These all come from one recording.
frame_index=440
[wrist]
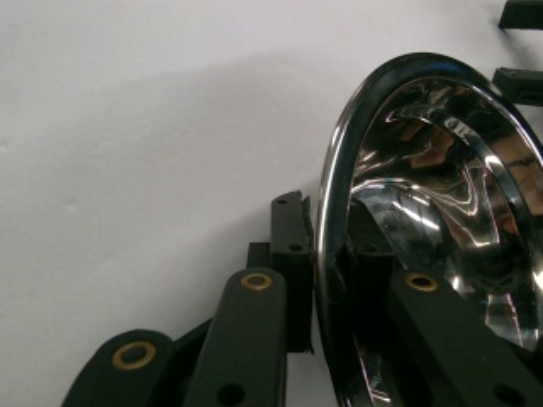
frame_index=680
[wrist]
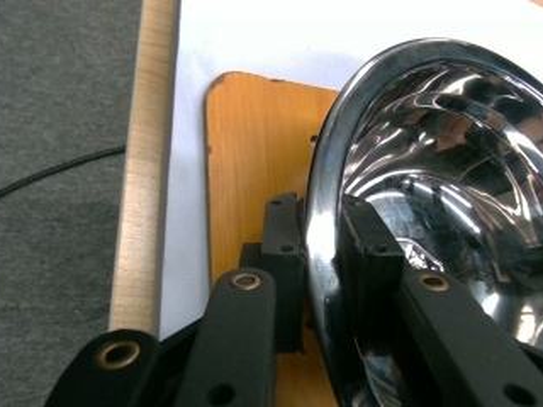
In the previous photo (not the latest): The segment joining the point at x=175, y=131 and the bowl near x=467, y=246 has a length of 14 cm.
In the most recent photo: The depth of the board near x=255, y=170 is 13 cm.
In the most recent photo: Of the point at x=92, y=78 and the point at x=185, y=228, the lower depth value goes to the point at x=185, y=228.
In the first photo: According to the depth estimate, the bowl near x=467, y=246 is 17 cm from the camera.
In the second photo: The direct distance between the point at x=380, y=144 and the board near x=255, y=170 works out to 4 cm.
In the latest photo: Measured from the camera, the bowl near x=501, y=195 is 13 cm away.
